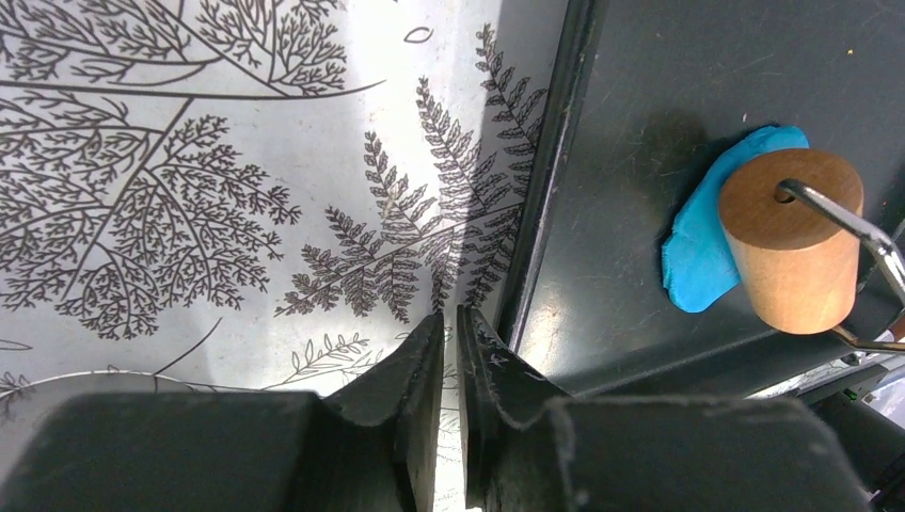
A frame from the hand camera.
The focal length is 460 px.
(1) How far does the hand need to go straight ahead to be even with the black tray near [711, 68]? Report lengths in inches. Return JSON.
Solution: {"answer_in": 2.5}
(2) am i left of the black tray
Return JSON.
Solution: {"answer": true}
